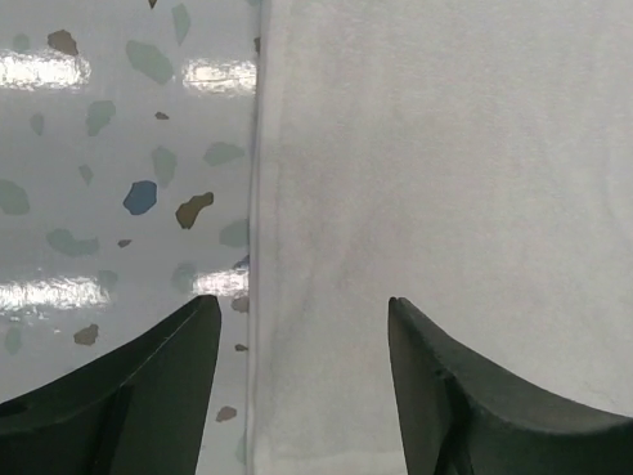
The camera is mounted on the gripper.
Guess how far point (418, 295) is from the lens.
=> It's 255 millimetres away.
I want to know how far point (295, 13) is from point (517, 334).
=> roughly 202 millimetres
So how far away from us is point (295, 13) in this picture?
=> The camera is 212 millimetres from point (295, 13).
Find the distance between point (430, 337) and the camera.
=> Depth: 108 millimetres.
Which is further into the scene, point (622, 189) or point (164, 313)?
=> Point (622, 189) is the farther one.
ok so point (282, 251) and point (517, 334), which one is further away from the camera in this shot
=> Point (517, 334) is more distant.
